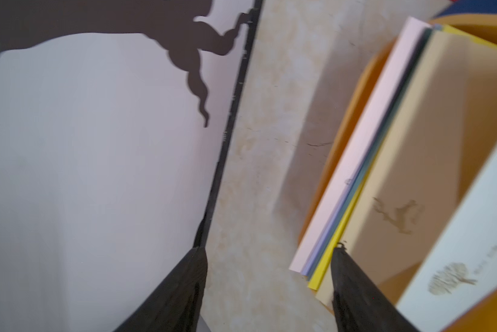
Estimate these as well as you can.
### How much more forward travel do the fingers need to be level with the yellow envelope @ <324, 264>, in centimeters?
About 5.6 cm, forward only.

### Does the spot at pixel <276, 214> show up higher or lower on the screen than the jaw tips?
In the photo, the spot at pixel <276, 214> appears higher than the jaw tips.

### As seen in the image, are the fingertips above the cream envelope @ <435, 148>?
Nope.

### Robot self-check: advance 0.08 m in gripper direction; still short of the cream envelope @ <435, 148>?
nope

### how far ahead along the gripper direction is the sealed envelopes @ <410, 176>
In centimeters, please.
Still 4.9 cm.

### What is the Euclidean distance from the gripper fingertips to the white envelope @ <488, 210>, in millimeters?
My estimate: 122 mm.

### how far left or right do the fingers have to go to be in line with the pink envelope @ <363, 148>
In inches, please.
3.0 in to the right, more or less.

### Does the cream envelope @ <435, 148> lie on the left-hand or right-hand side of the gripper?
The answer is right.

